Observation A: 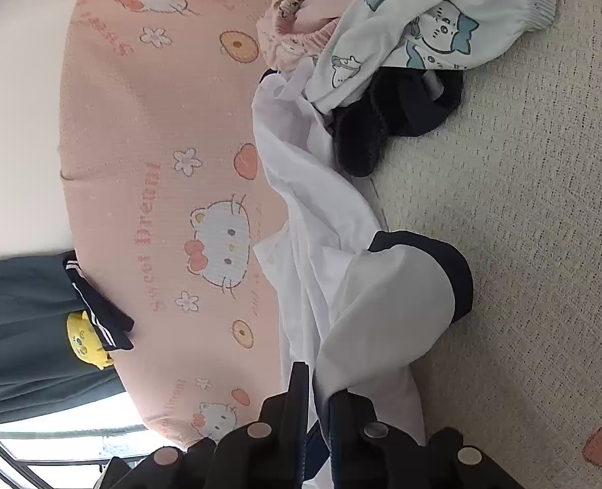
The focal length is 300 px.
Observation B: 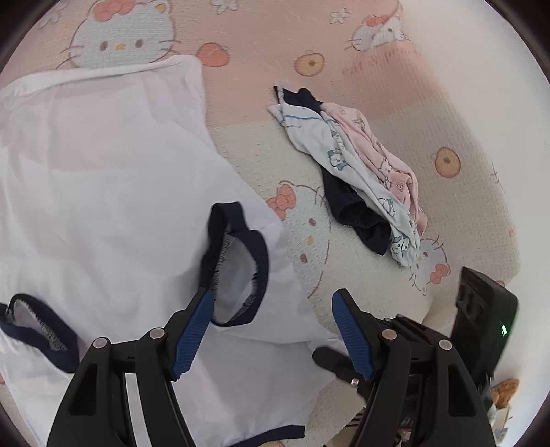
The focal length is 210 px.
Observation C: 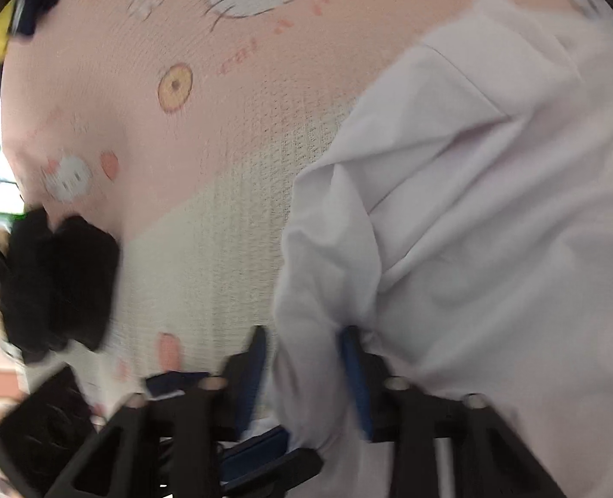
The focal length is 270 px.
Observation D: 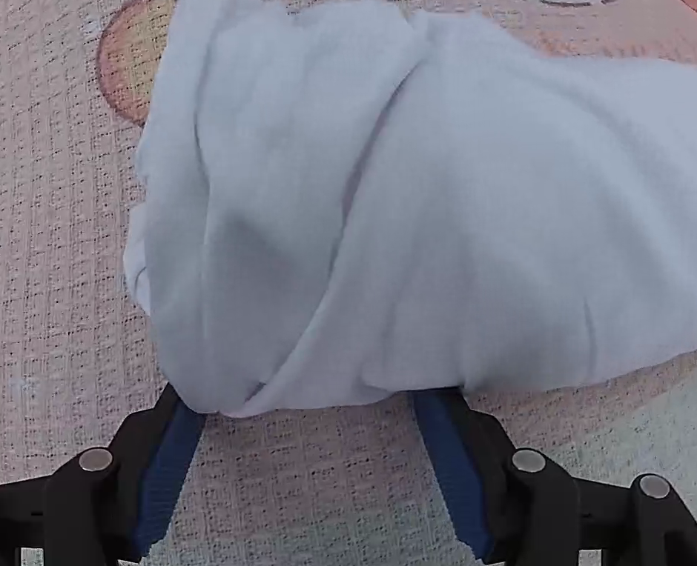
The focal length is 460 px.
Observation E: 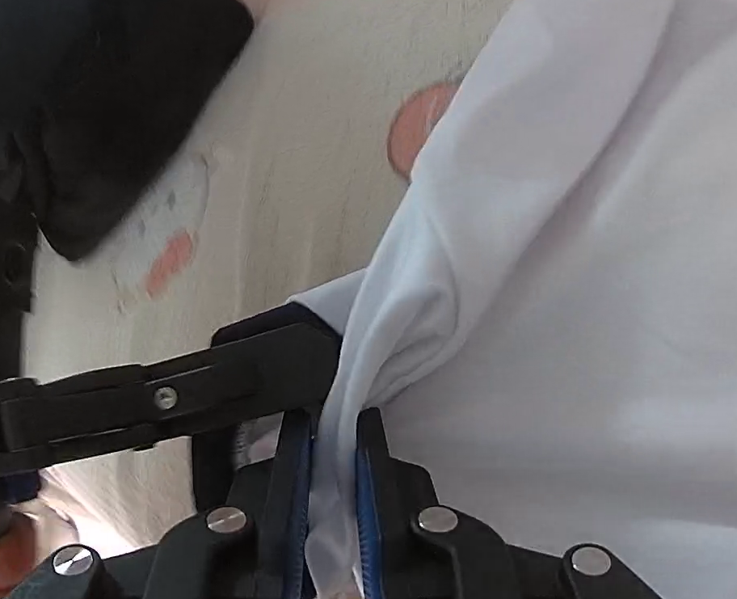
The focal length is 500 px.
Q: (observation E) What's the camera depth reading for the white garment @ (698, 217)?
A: Roughly 112 mm.
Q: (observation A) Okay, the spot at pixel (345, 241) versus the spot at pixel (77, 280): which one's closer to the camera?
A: The spot at pixel (345, 241).
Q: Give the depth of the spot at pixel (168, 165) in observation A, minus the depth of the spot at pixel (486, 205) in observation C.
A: 436 mm.
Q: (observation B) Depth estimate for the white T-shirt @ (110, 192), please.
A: Roughly 140 mm.
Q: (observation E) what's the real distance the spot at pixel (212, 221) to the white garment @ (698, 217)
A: Roughly 238 mm.
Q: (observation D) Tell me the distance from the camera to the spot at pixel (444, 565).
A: Roughly 114 mm.
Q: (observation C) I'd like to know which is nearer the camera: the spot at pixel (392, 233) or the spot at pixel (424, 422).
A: The spot at pixel (424, 422).
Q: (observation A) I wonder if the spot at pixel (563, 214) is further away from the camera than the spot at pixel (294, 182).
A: No.
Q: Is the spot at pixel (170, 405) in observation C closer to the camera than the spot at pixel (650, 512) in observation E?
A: Yes.
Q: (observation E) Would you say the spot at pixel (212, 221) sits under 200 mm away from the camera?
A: No.
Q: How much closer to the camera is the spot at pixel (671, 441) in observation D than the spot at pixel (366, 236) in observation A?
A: 91 mm.
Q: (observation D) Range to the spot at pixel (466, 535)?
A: Roughly 77 mm.
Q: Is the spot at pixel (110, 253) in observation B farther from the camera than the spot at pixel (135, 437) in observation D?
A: Yes.
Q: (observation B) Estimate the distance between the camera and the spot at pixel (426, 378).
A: Roughly 56 mm.
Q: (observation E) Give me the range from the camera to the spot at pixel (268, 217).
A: Roughly 238 mm.
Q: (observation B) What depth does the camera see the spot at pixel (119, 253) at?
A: Roughly 129 mm.
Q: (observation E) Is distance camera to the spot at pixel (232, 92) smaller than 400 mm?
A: Yes.
